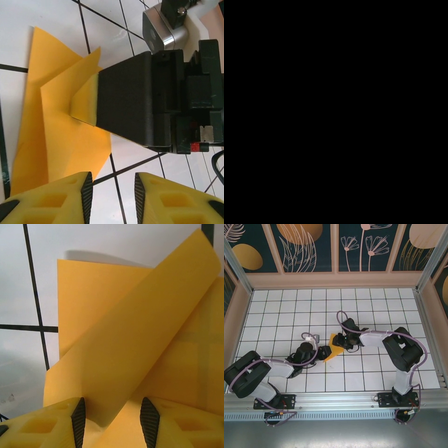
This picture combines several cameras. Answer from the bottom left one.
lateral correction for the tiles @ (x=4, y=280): left
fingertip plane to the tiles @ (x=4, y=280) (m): 0.073
